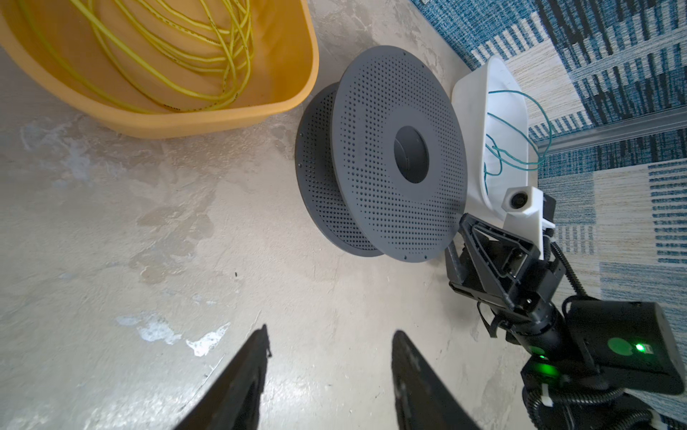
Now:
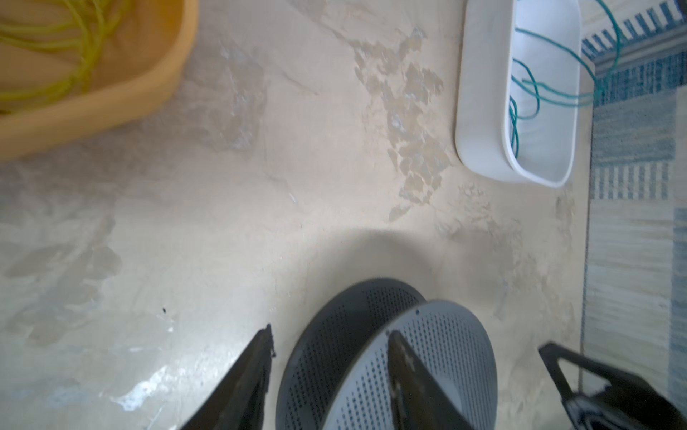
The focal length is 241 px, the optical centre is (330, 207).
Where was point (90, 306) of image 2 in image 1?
[187, 260]
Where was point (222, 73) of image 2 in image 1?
[297, 107]
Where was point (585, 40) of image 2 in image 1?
[530, 128]
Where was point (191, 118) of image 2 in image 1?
[275, 133]
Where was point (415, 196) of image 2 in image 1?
hidden
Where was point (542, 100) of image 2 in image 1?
[504, 162]
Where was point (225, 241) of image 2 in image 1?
[285, 227]
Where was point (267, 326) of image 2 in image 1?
[305, 304]
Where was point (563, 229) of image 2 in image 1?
hidden
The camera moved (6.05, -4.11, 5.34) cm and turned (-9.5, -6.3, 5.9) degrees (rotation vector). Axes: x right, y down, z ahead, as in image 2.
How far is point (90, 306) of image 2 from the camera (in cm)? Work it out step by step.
Same point in image 1: (187, 260)
Lens distortion: small
Corrected for the turn = (187, 260) rotated by (9.5, 6.3, -5.9) degrees = (227, 229)
Disparity in x = 227 - 90 = 137 px
Pixels from centre = 227 - 330 = -103 px
Depth = (focal length × move right - pixels from centre × move ahead) / disparity = (241 × 6.05 - (-103) × 5.34) / 137 = (1458.05 - (-550.02)) / 137 = 2008.07 / 137 = 14.7 cm
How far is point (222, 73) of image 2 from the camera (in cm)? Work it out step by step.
Same point in image 1: (297, 107)
Lens distortion: small, but non-square pixels can throw off triangulation
Depth ≈ 17.8 cm
